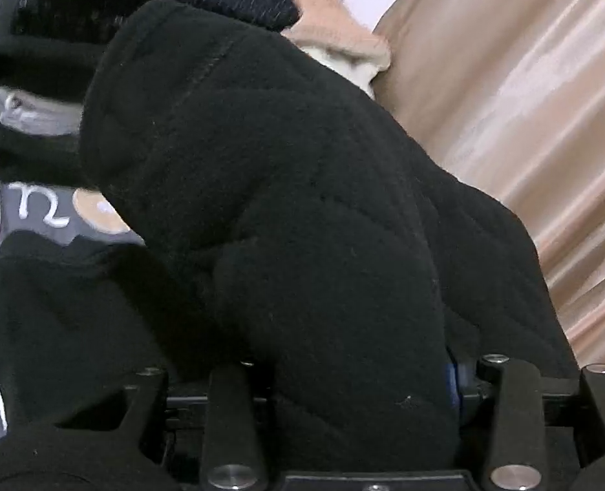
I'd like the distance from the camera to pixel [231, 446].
7.1 centimetres
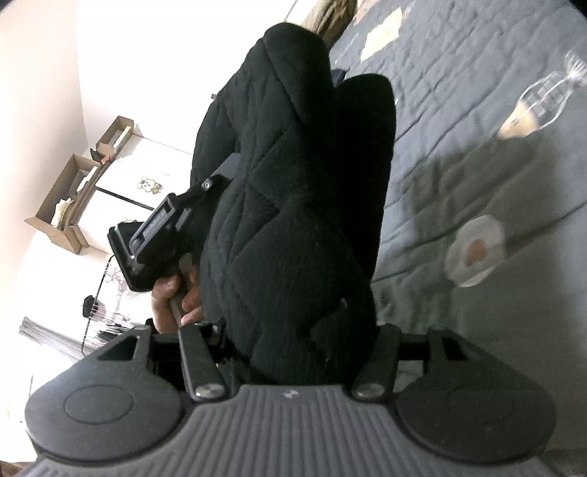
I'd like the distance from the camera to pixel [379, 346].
7.9 centimetres
